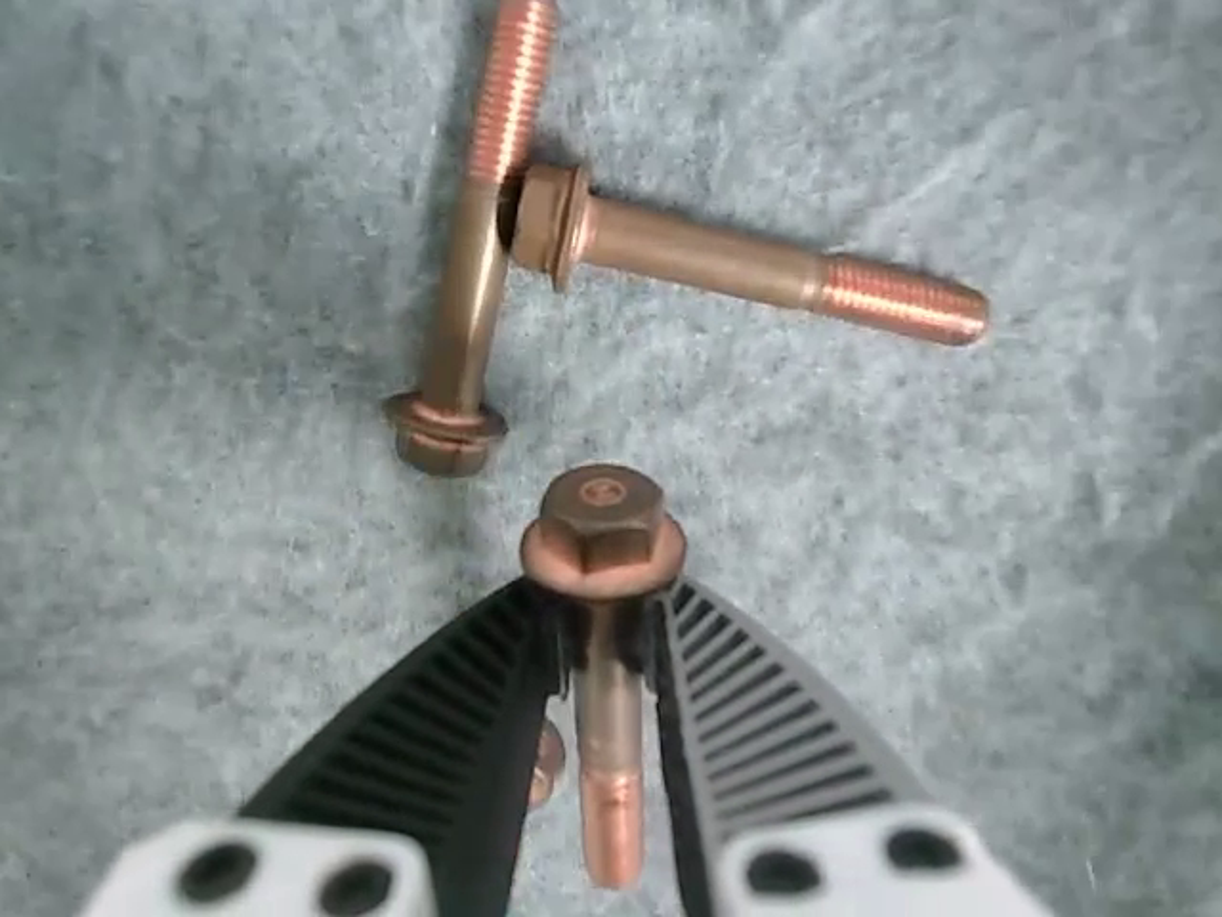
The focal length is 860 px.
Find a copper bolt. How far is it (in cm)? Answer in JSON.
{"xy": [569, 228], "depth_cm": 12.6}
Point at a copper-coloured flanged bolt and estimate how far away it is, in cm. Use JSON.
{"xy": [604, 545], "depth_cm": 11.1}
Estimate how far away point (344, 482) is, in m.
0.158
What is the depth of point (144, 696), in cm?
17.9
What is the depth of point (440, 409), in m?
0.140
